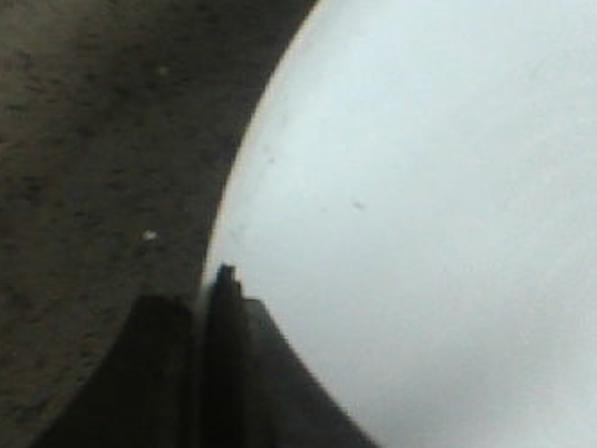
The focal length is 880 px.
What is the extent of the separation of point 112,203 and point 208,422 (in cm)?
10.5

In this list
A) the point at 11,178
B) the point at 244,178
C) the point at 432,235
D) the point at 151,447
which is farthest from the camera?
the point at 11,178

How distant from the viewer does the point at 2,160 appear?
198 mm

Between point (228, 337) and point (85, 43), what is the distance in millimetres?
122

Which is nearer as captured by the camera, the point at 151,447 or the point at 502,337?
the point at 151,447

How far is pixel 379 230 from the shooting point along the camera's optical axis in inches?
6.40

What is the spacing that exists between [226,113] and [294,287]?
8.1cm

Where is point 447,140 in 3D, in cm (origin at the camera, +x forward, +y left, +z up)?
(16.8, -2.8, 1.6)

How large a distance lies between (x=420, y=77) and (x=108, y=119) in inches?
3.24

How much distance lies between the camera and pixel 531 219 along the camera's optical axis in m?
0.18

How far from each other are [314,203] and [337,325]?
0.02 meters

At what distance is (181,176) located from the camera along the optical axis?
0.22 meters

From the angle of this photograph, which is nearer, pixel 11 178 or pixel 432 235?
pixel 432 235

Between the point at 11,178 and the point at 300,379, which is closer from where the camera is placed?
the point at 300,379

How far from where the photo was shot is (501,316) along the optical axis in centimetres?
17.8

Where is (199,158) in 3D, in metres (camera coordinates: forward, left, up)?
(0.218, 0.025, 0.016)

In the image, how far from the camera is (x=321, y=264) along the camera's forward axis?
156 mm

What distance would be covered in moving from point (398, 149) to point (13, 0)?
103 mm

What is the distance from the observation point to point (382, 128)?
16.0 centimetres

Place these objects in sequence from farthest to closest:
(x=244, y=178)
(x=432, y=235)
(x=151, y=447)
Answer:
(x=432, y=235), (x=244, y=178), (x=151, y=447)

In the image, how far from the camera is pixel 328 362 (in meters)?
0.16

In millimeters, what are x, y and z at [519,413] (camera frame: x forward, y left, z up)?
(182, -43, -37)

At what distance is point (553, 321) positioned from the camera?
0.18 meters
